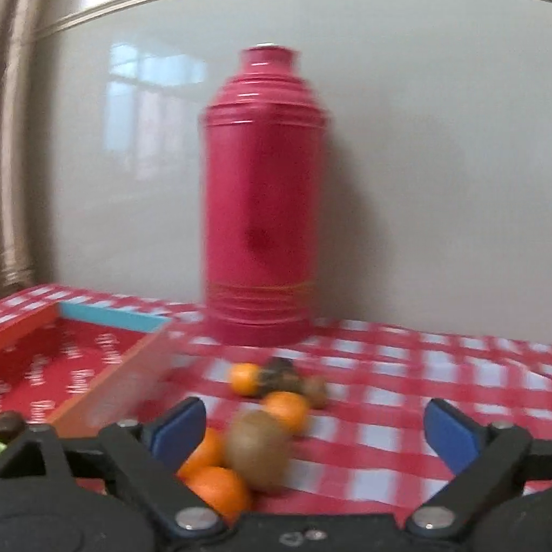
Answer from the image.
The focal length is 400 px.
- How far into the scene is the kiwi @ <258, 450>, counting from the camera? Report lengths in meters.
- I'd say 0.243 m.
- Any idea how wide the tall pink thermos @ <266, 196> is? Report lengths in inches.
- Approximately 5.4 in.
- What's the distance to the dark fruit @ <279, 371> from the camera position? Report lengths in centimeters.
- That's 36.2 cm.
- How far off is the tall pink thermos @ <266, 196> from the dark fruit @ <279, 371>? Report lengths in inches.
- approx 7.0 in
